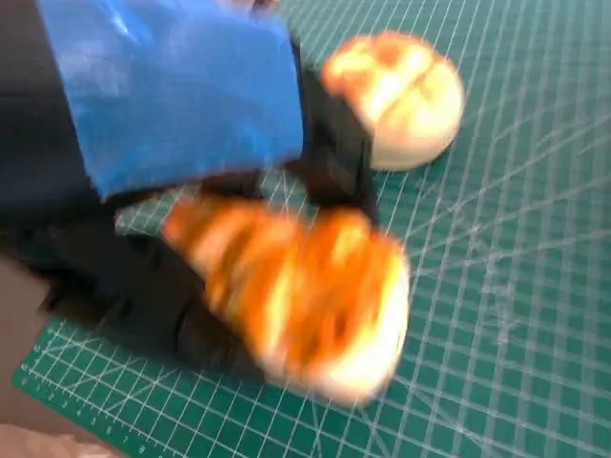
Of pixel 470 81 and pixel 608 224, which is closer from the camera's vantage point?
pixel 608 224

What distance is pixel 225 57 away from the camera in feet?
0.224

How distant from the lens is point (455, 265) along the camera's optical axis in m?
0.173

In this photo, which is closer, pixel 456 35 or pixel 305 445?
pixel 305 445

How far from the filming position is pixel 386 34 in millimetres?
275

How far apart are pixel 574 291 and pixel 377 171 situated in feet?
0.352

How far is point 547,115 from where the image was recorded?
8.16 inches

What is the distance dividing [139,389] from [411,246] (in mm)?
144

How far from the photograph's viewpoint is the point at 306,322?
11.0cm

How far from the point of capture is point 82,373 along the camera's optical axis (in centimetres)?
18.1

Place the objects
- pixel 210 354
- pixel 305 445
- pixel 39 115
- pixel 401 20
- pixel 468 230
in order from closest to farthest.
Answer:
pixel 39 115, pixel 210 354, pixel 305 445, pixel 468 230, pixel 401 20

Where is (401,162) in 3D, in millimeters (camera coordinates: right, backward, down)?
(50, -195, -34)

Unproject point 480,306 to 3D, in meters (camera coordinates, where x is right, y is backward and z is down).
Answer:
(0.075, -0.161, 0.033)

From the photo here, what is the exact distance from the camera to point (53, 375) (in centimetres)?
18.4

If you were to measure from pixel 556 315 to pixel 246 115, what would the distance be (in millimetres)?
152

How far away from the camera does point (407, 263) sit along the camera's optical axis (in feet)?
0.584

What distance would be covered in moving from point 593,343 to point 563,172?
85 mm
